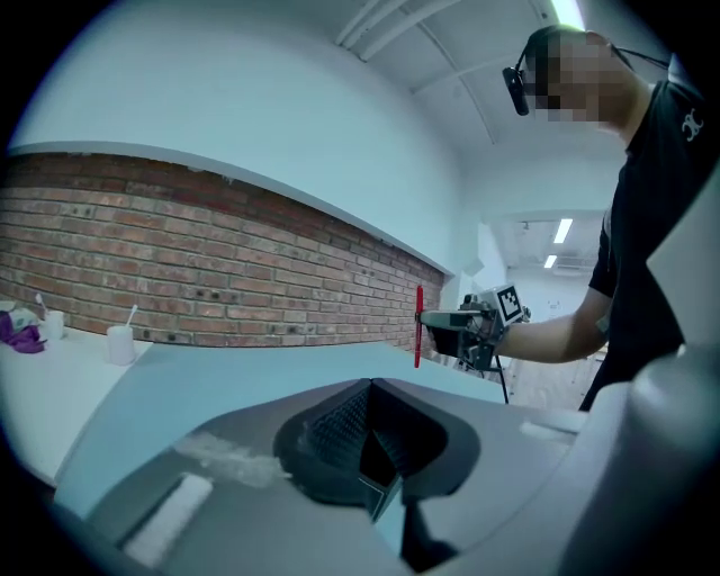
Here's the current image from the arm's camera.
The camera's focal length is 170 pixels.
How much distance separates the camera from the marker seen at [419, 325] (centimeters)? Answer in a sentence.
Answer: From the lens, the marker seen at [419, 325] is about 27.7 centimeters away.
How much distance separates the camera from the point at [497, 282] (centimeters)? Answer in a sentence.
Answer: From the lens, the point at [497, 282] is about 302.0 centimeters away.
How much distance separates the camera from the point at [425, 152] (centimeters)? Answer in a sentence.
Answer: From the lens, the point at [425, 152] is about 108.7 centimeters away.
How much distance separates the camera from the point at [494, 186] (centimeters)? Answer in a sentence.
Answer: From the lens, the point at [494, 186] is about 130.5 centimeters away.
